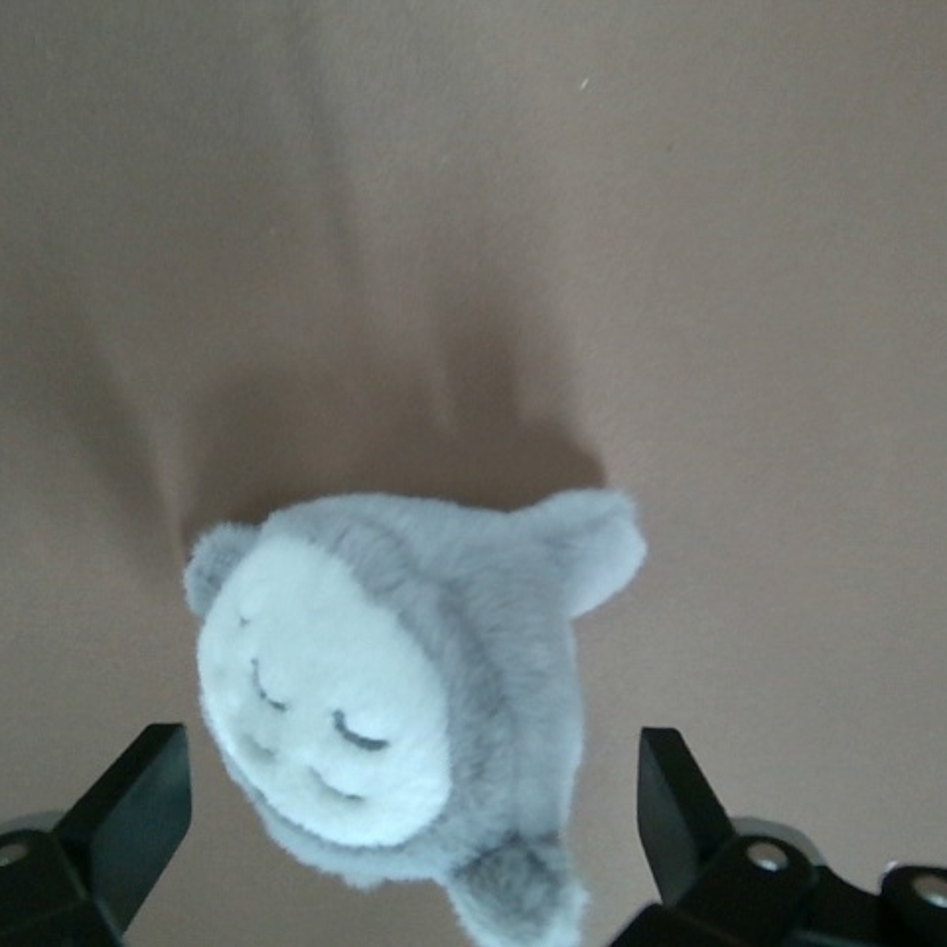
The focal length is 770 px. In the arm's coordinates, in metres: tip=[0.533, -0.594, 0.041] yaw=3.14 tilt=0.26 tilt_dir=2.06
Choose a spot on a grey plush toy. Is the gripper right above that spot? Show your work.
Grey plush toy: pixel (397, 711)
Spot straight below the gripper: (414, 771)
Offset right in the image ≈ -0.003 m
Offset up in the image ≈ 0.027 m
Image right, in the arm's axes = (cos(yaw), sin(yaw)) = (cos(3.14), sin(3.14)) = (-1.000, 0.002)
Image up, in the arm's axes = (-sin(yaw), cos(yaw)) = (-0.002, -1.000)
Move = offset right × image right + offset up × image up = -0.003 × (-1.000, 0.002) + 0.027 × (-0.002, -1.000) = (0.003, -0.027) m
New position = tip + move = (0.533, -0.594) + (0.003, -0.027) = (0.536, -0.621) m
Distance to move = √(0.003² + (-0.027)²) = 0.027 m
Lined up (within 0.02 m)? 0.027 ≥ 0.02, so no
